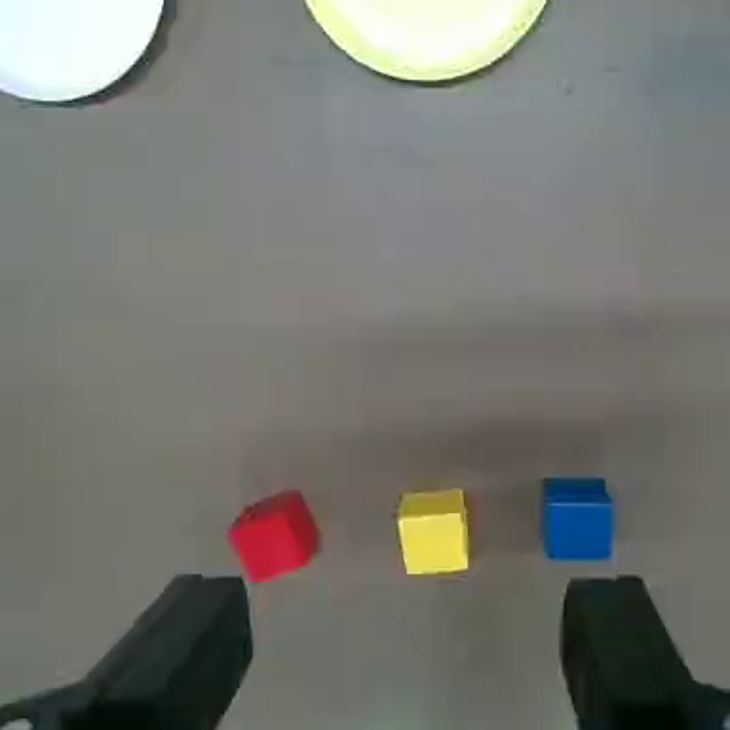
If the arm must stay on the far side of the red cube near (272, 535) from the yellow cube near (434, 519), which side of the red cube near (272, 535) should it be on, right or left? left
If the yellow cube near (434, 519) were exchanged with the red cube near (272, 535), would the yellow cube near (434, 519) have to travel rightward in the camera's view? no
